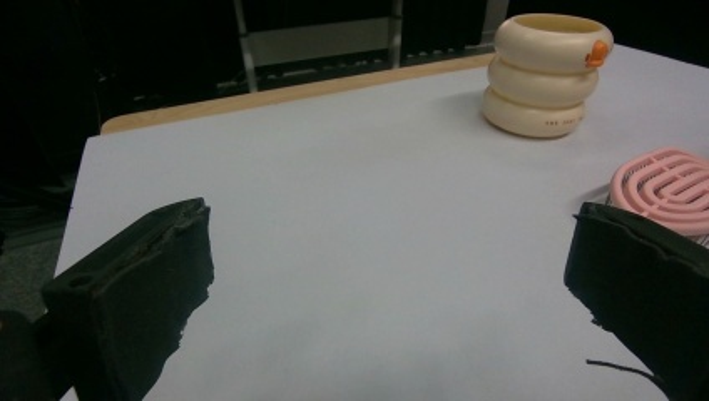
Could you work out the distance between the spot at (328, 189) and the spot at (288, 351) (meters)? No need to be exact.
Roughly 0.14 m.
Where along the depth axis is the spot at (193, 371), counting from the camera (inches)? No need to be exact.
The spot at (193, 371) sits about 7 in away.
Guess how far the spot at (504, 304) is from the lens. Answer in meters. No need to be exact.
It's 0.21 m away.
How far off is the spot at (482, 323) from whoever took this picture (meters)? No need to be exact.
I'd estimate 0.20 m.
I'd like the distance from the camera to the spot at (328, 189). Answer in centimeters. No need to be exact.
30 cm.
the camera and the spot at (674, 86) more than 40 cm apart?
yes
